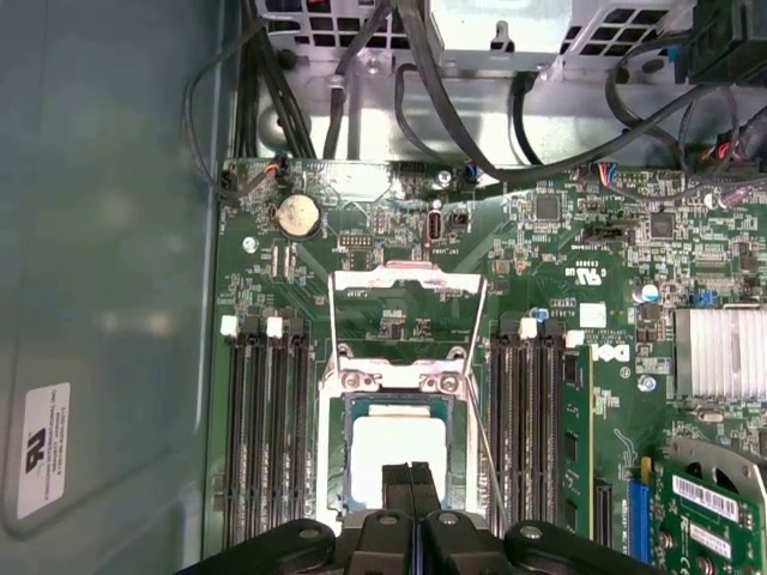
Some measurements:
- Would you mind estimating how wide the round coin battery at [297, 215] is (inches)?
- approximately 0.9 inches
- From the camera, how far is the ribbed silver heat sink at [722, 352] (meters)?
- approximately 0.223 meters
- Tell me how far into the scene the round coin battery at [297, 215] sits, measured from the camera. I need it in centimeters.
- approximately 22.9 centimeters
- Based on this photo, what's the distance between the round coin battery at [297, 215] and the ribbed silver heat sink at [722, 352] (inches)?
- approximately 8.3 inches
